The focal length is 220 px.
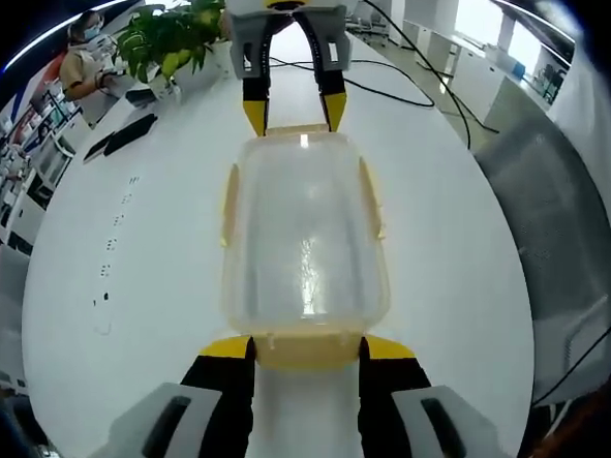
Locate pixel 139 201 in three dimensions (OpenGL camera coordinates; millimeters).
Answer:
(-264, 47, -272)

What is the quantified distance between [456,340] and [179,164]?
1.443 ft

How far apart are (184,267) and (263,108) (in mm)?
185

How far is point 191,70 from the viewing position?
1.278 ft

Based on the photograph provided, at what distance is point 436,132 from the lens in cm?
31.1

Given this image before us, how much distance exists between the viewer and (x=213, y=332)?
182mm

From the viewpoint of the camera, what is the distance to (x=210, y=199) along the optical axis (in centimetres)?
25.9

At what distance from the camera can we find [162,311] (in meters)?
0.192

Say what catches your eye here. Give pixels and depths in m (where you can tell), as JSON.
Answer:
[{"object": "white table", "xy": [135, 292], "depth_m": 0.202}, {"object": "grey chair", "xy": [560, 219]}, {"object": "potted plant", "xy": [173, 32]}, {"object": "clear plastic container", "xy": [305, 239]}, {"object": "person", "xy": [84, 65]}]

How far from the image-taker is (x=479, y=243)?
21.0 cm

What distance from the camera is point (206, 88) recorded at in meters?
0.449

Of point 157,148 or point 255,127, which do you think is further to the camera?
point 157,148

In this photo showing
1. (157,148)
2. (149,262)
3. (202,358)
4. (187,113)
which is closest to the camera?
(202,358)

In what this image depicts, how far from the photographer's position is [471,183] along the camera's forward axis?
10.04 inches

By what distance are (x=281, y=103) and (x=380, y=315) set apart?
0.379 m

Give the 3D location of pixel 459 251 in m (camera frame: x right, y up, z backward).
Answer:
(0.179, -0.025, -0.207)

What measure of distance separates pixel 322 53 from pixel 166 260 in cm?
26.8

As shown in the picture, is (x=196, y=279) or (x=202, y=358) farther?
(x=196, y=279)
